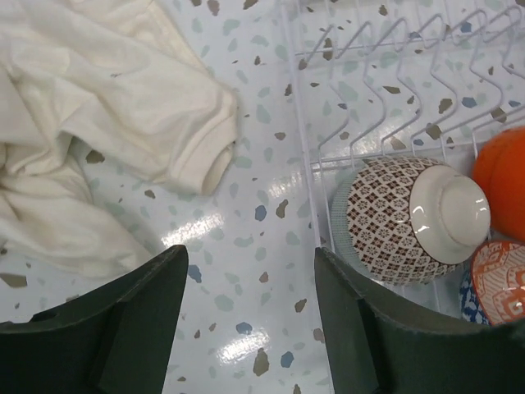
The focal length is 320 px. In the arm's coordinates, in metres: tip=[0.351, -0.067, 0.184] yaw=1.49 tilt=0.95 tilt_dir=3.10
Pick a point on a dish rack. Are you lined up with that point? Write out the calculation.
Dish rack: pixel (396, 77)
Spot straight below the gripper: (265, 243)
Gap right in the picture: about 0.138 m
Gap up in the picture: about 0.173 m
Picture right, in the arm's axes = (cos(yaw), sin(yaw)) = (cos(1.49), sin(1.49)) = (0.081, 0.997)
Picture up, in the arm's axes = (-sin(yaw), cos(yaw)) = (-0.997, 0.081)
Move = gap right * picture right + gap up * picture up = 0.138 * (0.081, 0.997) + 0.173 * (-0.997, 0.081) = (-0.161, 0.152) m
Target = tip + move = (0.351, -0.067) + (-0.161, 0.152) = (0.190, 0.085) m
Distance to move = sqrt((-0.161)^2 + 0.152^2) = 0.221 m
Lined up (within 0.02 m)? 0.221 >= 0.02, so no
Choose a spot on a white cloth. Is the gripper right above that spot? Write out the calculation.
White cloth: pixel (102, 73)
Spot straight below the gripper: (265, 243)
Gap right in the picture: about -0.152 m
Gap up in the picture: about 0.159 m
Picture right, in the arm's axes = (cos(yaw), sin(yaw)) = (cos(1.49), sin(1.49)) = (0.081, 0.997)
Picture up, in the arm's axes = (-sin(yaw), cos(yaw)) = (-0.997, 0.081)
Move = gap right * picture right + gap up * picture up = -0.152 * (0.081, 0.997) + 0.159 * (-0.997, 0.081) = (-0.171, -0.139) m
Target = tip + move = (0.351, -0.067) + (-0.171, -0.139) = (0.180, -0.206) m
Distance to move = sqrt((-0.171)^2 + (-0.139)^2) = 0.220 m
Lined up (within 0.02 m)? 0.220 >= 0.02, so no
